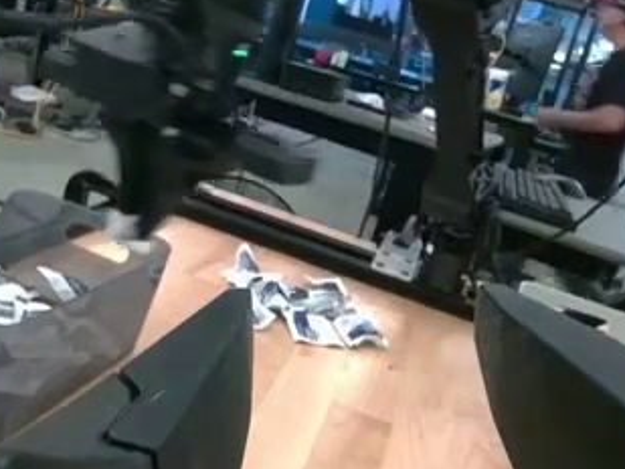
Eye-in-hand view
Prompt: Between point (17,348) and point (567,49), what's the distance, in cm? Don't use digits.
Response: four hundred forty-seven centimetres

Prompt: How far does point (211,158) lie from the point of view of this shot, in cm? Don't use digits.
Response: thirty-seven centimetres

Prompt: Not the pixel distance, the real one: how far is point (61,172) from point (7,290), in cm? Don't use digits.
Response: three hundred thirty centimetres

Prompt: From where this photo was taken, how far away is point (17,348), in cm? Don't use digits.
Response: thirty-three centimetres

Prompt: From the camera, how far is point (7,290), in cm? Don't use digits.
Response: forty-seven centimetres

